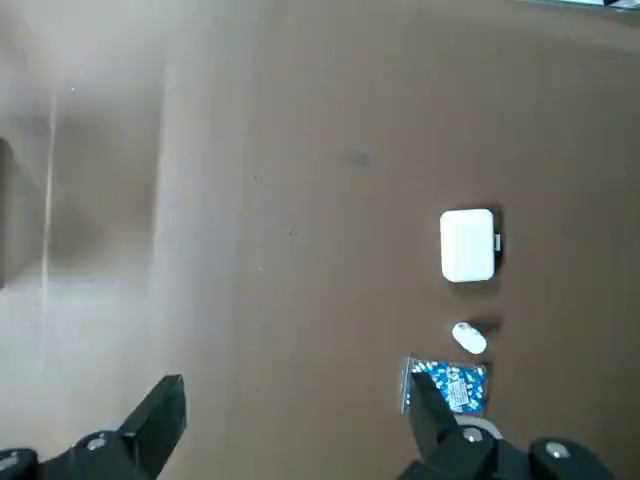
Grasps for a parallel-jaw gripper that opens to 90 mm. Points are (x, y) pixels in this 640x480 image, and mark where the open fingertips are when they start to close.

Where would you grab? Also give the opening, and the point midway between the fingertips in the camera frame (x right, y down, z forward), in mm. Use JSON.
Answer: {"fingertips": [[456, 349], [479, 324]], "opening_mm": 52, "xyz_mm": [228, 148, 600]}

